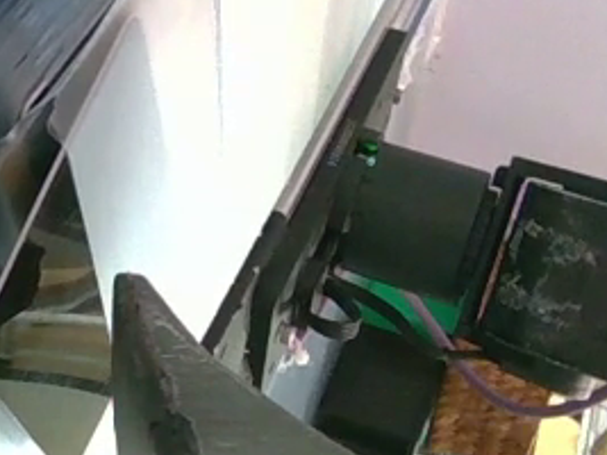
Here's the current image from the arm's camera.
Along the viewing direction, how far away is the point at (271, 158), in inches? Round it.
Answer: 14 in
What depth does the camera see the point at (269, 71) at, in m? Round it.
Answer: 0.30 m
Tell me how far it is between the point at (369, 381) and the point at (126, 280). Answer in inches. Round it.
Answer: 28 in
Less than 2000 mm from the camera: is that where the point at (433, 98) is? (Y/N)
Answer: Y
